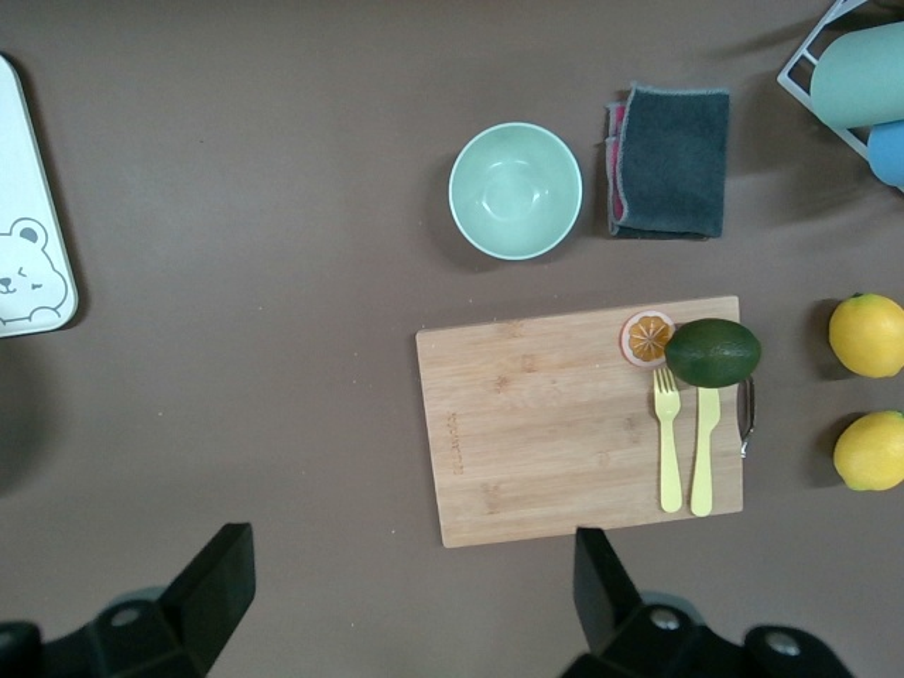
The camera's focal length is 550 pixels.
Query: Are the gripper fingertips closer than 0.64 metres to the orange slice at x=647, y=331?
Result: yes
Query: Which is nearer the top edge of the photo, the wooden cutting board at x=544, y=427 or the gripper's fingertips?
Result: the wooden cutting board at x=544, y=427
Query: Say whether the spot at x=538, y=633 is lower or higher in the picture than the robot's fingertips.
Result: lower
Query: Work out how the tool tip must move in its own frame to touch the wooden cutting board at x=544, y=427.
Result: right 0.107 metres, down 0.076 metres, forward 0.397 metres
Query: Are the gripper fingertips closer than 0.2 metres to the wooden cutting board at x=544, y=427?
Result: no
